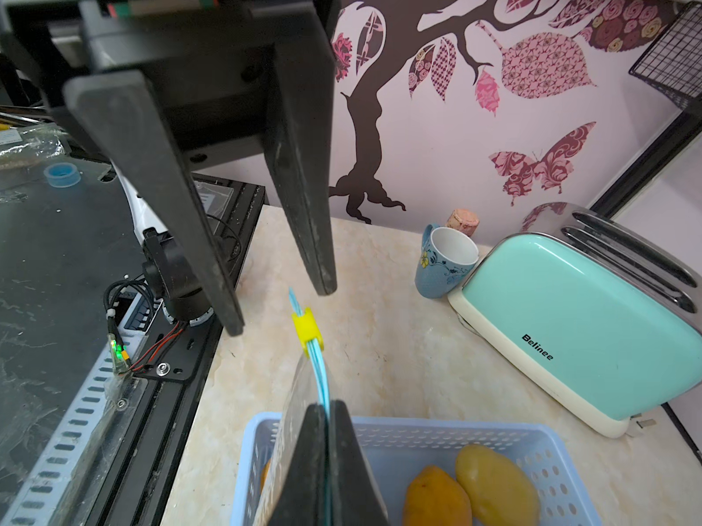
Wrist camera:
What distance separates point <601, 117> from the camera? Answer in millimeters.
The depth is 555 mm.
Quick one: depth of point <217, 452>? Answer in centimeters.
32.4 cm.
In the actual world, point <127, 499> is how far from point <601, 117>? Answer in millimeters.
That's roughly 854 mm.
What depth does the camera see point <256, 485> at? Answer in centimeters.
About 28.3 cm from the camera.
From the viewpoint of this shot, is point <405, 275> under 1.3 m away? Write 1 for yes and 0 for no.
1
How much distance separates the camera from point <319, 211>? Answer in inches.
Looks like 4.2 in.
